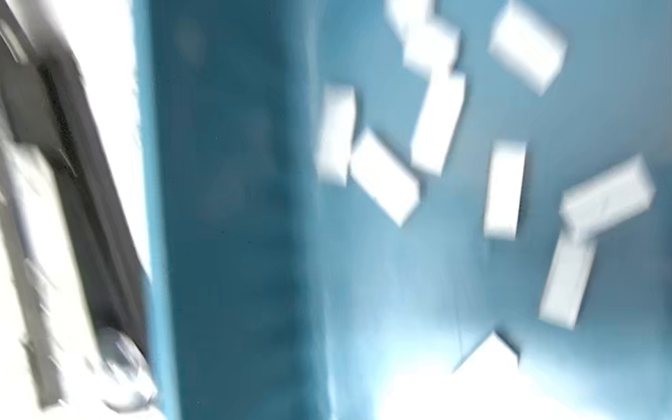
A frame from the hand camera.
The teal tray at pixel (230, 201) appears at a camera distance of 16.0 cm.
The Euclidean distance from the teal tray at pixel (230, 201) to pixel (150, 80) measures 3.9 cm.
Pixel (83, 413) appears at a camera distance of 24.3 cm.
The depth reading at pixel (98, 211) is 22.2 cm.
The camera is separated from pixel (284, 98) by 18.6 cm.
